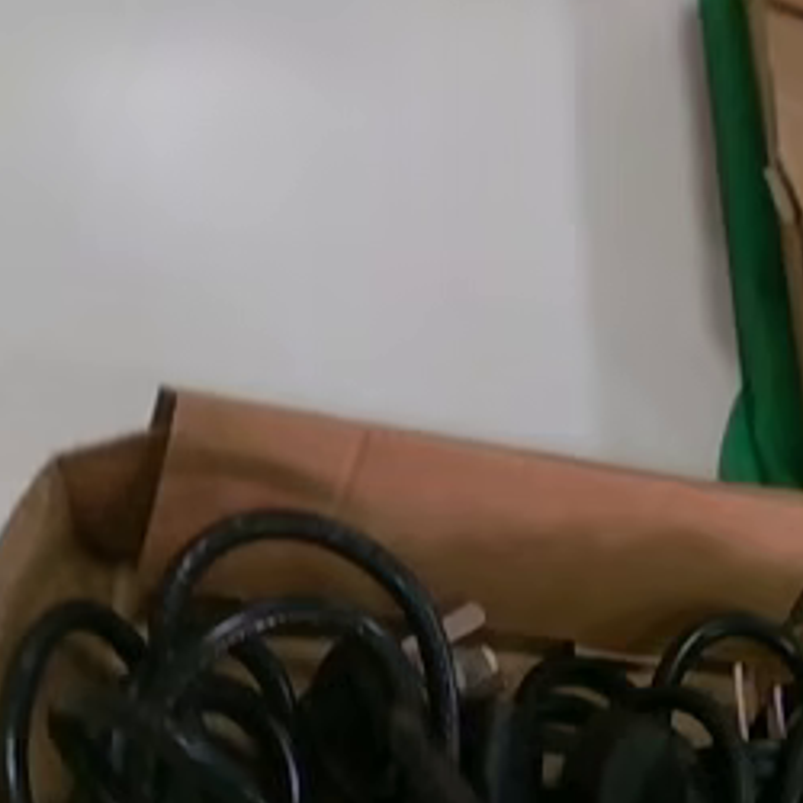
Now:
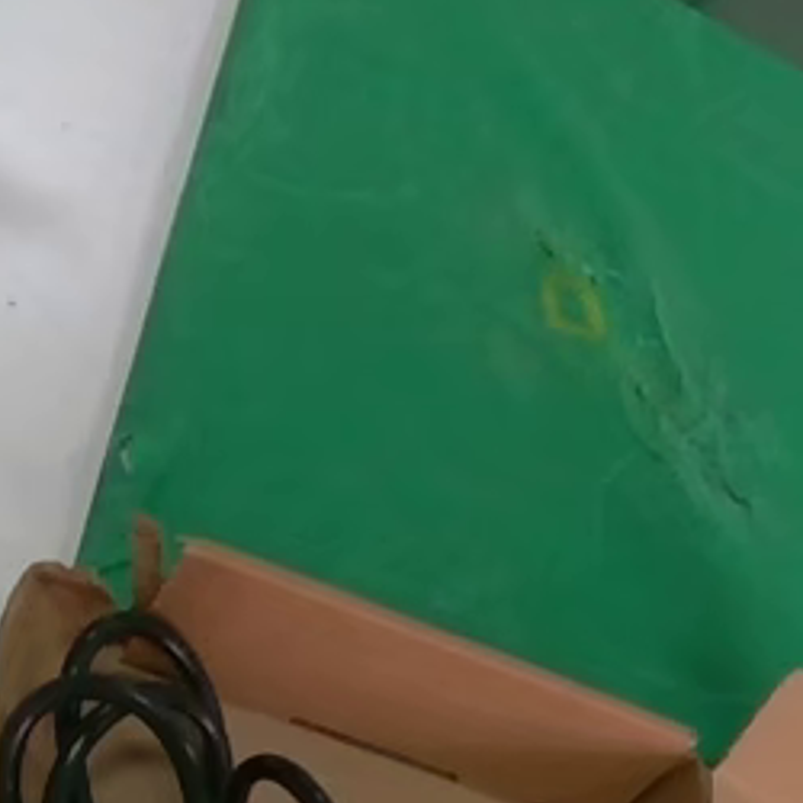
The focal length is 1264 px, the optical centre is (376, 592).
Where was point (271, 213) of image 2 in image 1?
out of view
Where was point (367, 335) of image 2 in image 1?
out of view
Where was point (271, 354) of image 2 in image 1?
out of view
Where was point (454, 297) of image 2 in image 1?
out of view
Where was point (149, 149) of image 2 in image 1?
out of view
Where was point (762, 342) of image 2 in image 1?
out of view
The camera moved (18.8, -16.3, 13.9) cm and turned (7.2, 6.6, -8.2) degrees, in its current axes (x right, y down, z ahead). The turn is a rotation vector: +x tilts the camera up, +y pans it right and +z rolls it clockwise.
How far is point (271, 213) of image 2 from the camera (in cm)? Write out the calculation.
Same point in image 1: out of view, so can't triangulate
Depth ~ 48.9 cm
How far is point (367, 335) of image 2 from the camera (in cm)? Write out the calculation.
Same point in image 1: out of view, so can't triangulate
Depth ~ 48.1 cm
